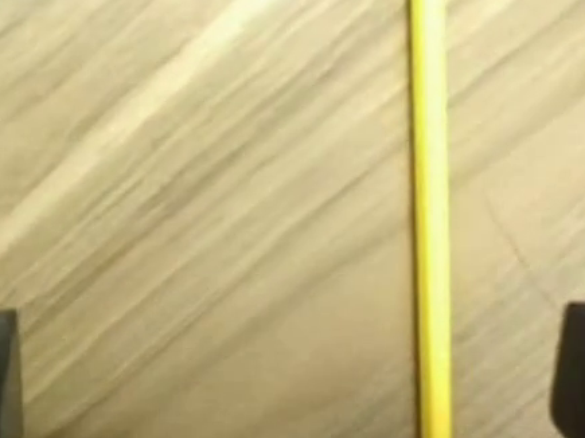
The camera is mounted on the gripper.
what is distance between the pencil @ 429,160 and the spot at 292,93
4 centimetres

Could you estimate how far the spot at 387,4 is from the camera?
24 centimetres

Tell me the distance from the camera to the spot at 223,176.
24 centimetres

